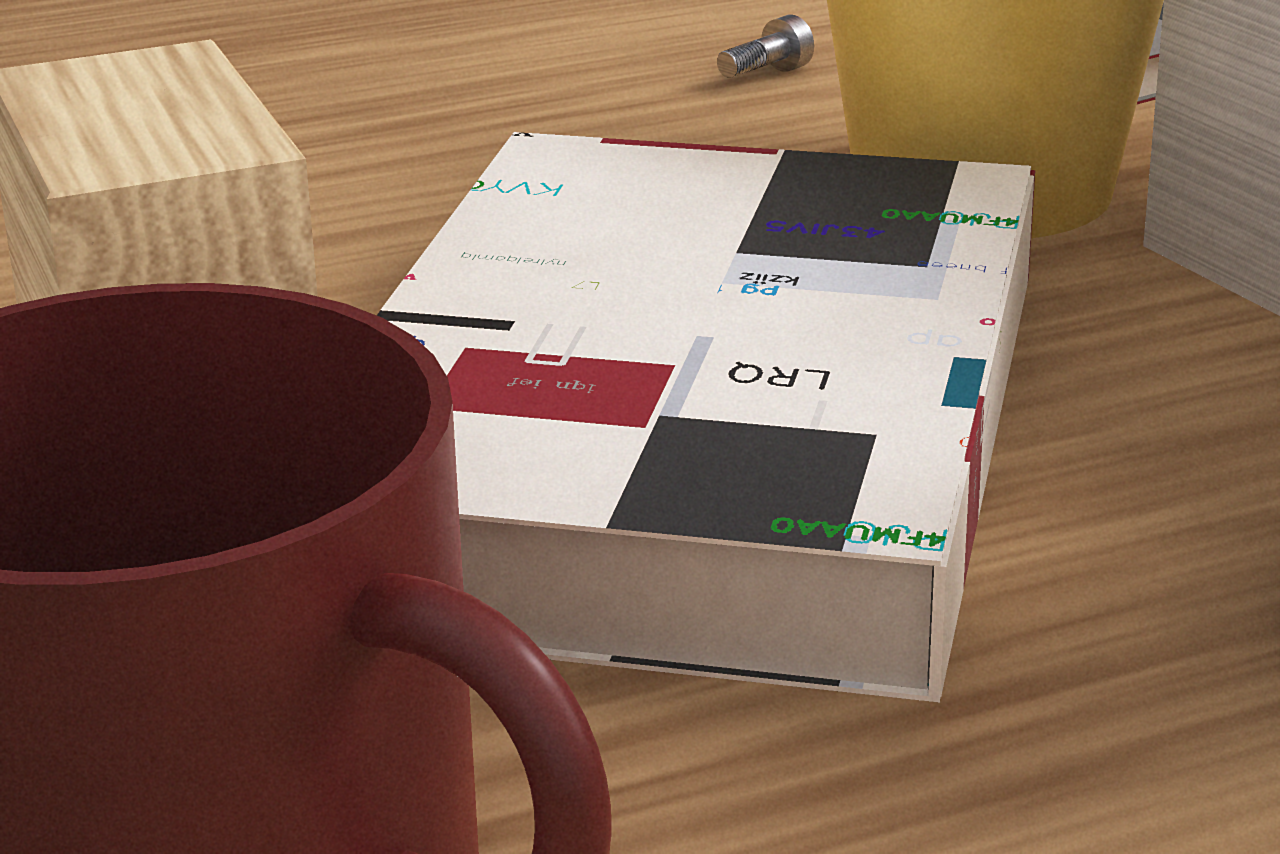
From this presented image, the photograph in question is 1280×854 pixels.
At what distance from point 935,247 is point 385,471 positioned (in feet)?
0.598

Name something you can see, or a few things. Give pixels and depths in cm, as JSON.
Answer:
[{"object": "bolt", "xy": [773, 48], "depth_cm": 69.6}]

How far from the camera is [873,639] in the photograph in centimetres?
42.1

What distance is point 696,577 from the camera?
16.67 inches

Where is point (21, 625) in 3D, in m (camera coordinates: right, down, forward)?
(-0.077, 0.025, 0.307)

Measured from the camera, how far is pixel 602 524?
0.422 m

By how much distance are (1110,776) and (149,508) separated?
161 mm

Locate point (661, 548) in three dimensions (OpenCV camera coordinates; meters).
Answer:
(0.004, 0.021, 0.422)

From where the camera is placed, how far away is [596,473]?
1.436 ft

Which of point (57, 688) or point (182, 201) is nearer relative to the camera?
point (57, 688)

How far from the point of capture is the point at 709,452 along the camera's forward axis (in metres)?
0.444

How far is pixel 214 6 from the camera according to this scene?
768 millimetres

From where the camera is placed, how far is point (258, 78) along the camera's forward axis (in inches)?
27.89

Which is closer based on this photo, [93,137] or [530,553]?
[530,553]

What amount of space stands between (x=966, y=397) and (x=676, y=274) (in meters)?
0.079

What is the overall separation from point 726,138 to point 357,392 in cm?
29.9

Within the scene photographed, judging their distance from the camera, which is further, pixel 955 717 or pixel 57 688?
pixel 955 717

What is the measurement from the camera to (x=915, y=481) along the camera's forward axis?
43.3 centimetres
